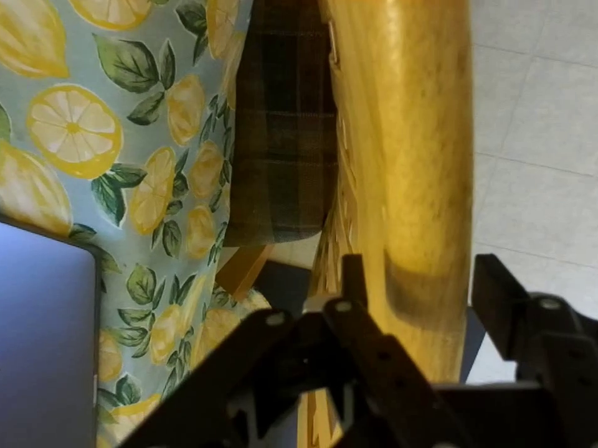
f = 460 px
Camera-to-table @ x=11, y=140 range, in m? Digits only.
0.403
I need to know which is nearer the camera, the laptop @ x=18, y=323 or point x=263, y=111.
laptop @ x=18, y=323
What distance separates the chair @ x=420, y=155 from the camera, in m? Digits only.
0.136
Need depth of point x=547, y=302 from the camera. Measure in m. Digits only.
0.120
closest to cam between point x=38, y=384 and point x=428, y=338?
point x=428, y=338
whether point x=71, y=402 is farther from the viewer than point x=158, y=65
Reply YES or NO.
YES
